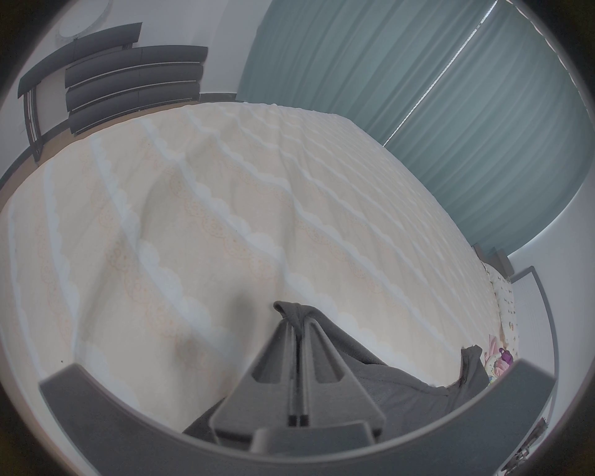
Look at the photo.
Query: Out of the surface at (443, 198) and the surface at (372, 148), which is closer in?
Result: The surface at (372, 148)
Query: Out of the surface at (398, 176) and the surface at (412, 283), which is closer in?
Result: The surface at (412, 283)
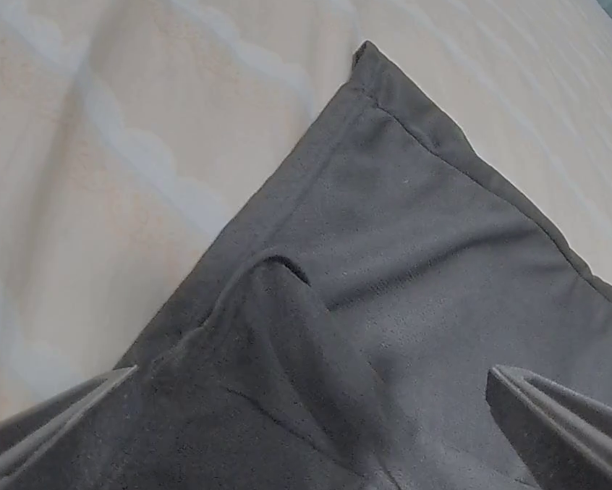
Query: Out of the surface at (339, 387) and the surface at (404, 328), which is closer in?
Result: The surface at (339, 387)
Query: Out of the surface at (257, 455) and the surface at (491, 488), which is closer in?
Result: The surface at (257, 455)
